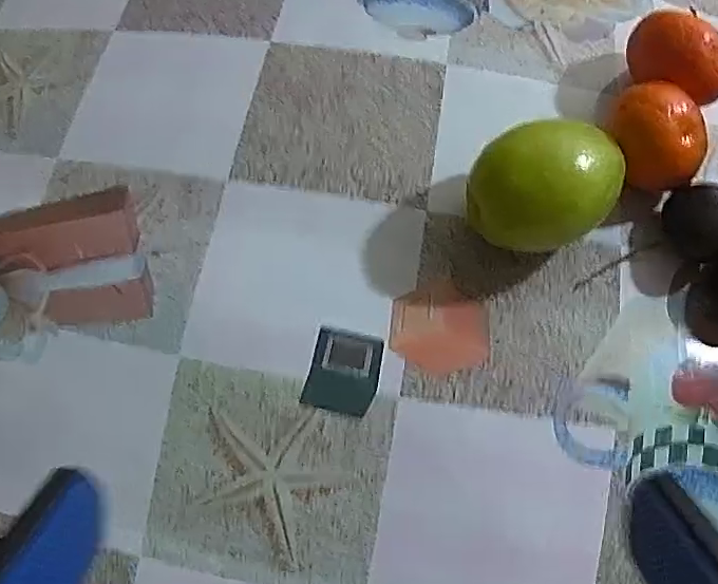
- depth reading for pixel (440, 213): 20.4 centimetres
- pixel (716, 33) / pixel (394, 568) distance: 20.5 centimetres
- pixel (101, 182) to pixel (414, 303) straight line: 11.3 centimetres
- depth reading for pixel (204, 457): 17.8 centimetres
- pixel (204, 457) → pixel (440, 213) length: 10.4 centimetres
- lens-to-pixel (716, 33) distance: 19.0 centimetres
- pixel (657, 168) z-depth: 18.7 centimetres
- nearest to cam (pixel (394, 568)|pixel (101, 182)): Pixel (394, 568)
